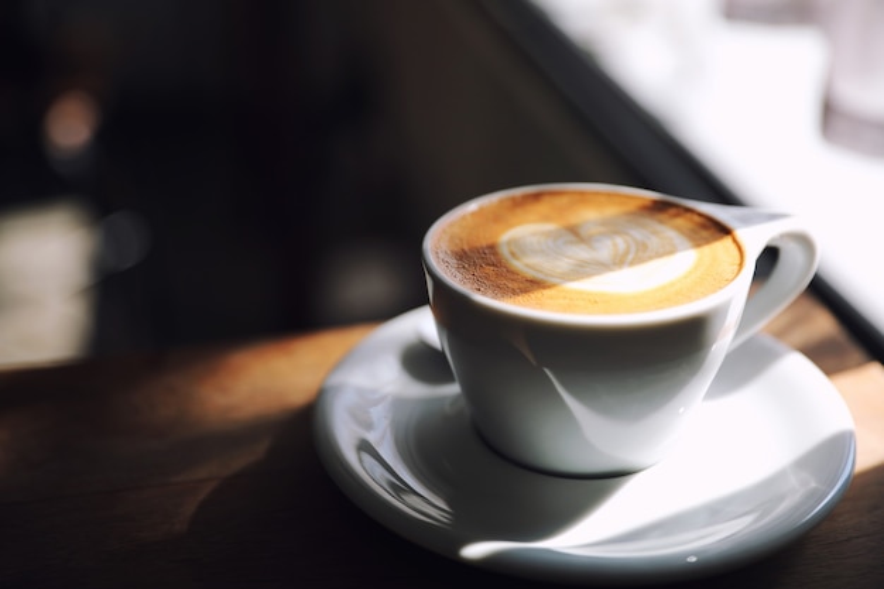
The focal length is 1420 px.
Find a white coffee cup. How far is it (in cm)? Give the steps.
Pixel: (583, 348)
Opposite edges: (445, 353), (815, 269)
Apparent size = √((815 − 445)² + (353 − 269)²) = 379 px
Real size ≈ 10.9 cm
Distance from the camera = focal length × real size / apparent size = 1420 × 10.9 / 379 = 40.8 cm
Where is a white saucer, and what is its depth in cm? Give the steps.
Pixel: (586, 524)
Opposite edges: (319, 452), (845, 482)
Apparent size = √((845 − 319)² + (482 − 452)²) = 527 px
Real size ≈ 15.1 cm
Distance from the camera = focal length × real size / apparent size = 1420 × 15.1 / 527 = 40.7 cm
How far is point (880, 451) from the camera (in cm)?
43.2
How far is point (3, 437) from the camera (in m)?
0.46
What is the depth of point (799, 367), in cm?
45.0
